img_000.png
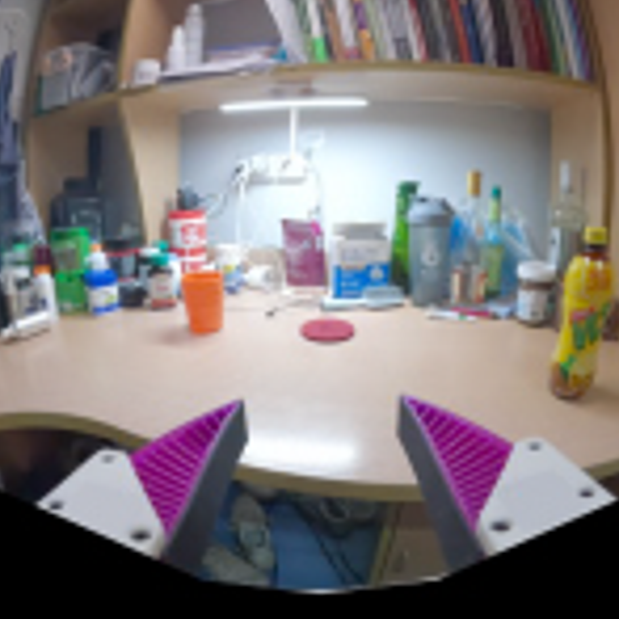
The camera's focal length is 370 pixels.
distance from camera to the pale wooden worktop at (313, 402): 422 mm
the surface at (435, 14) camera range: 493 mm
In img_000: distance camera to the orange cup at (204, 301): 589 mm
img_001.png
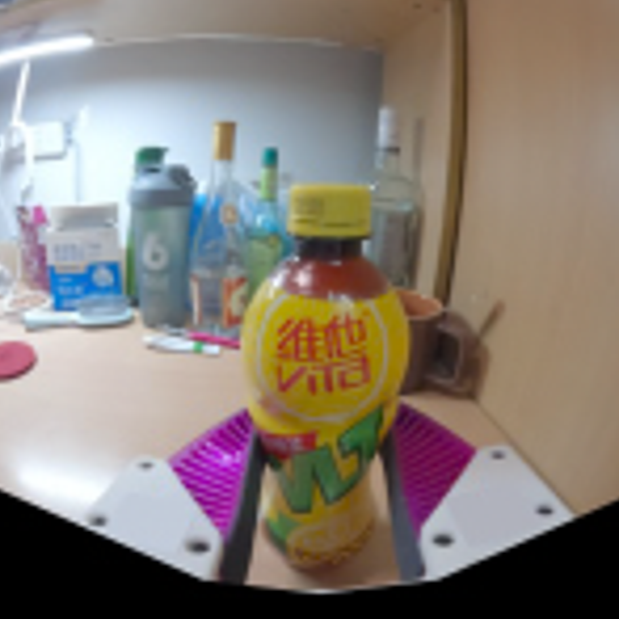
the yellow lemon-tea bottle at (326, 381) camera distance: 104 mm
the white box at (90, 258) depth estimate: 483 mm
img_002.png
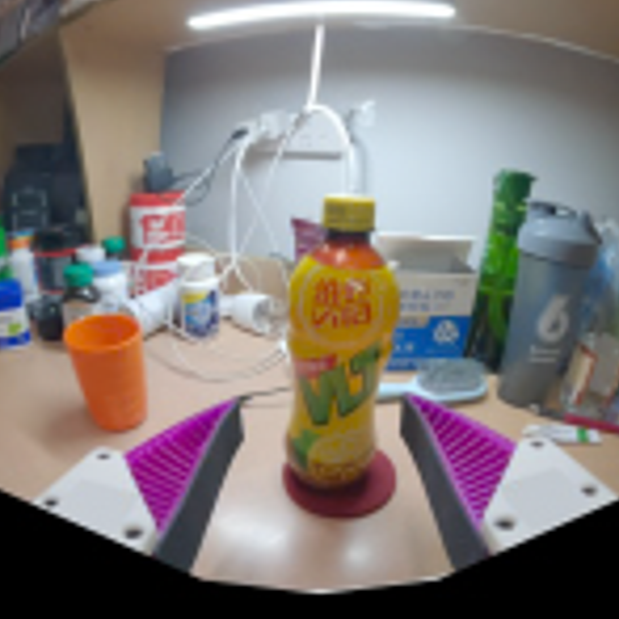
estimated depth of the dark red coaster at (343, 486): 250 mm
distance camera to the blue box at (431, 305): 405 mm
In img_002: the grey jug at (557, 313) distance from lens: 306 mm
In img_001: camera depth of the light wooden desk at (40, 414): 265 mm
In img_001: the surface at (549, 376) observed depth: 260 mm
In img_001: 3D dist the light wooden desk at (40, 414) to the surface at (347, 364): 323 mm
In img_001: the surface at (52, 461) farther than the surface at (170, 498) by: 134 mm
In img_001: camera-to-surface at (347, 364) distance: 103 mm
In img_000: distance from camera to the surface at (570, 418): 330 mm
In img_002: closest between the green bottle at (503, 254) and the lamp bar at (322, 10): The lamp bar
